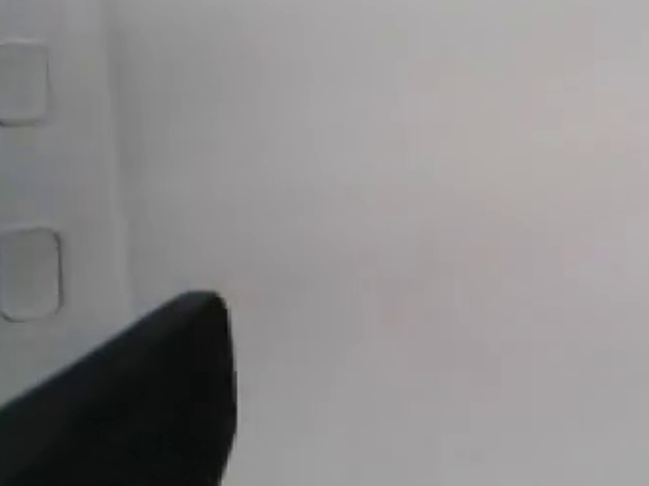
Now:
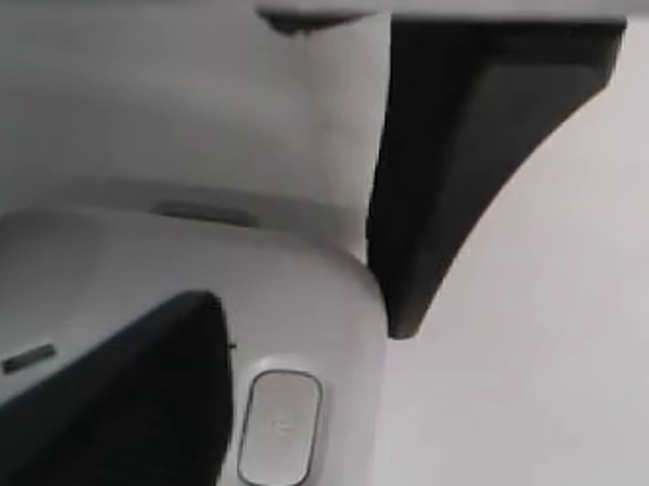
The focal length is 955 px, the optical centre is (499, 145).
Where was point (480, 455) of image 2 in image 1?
out of view
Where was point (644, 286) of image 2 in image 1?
out of view
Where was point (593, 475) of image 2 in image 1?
out of view
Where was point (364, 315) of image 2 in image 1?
out of view
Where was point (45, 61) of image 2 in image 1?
out of view
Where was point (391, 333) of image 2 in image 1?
out of view
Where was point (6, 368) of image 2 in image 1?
out of view
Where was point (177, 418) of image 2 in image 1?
on the gripper
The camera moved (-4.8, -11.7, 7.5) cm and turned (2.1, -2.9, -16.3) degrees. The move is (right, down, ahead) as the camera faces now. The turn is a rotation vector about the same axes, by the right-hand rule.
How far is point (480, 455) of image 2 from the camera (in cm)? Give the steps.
Same point in image 1: out of view, so can't triangulate
Depth ≈ 18.8 cm
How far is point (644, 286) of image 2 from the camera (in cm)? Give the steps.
Same point in image 1: out of view, so can't triangulate
Depth ≈ 20.9 cm
